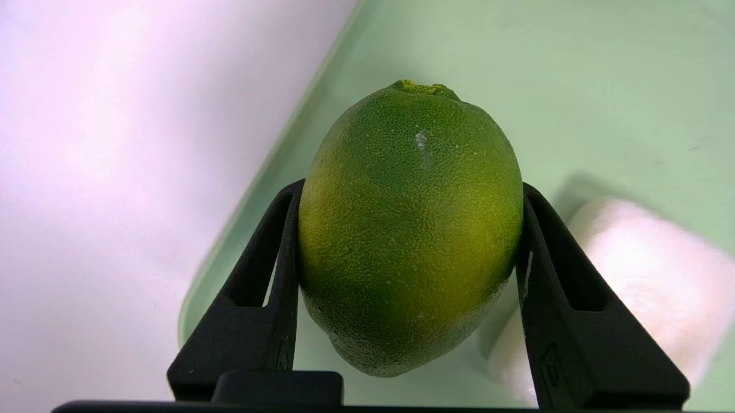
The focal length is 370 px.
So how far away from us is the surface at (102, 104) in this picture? Maybe 0.178 metres.
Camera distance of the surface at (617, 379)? 0.066 metres from the camera.
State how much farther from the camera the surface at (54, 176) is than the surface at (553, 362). The surface at (54, 176) is farther by 0.096 metres.
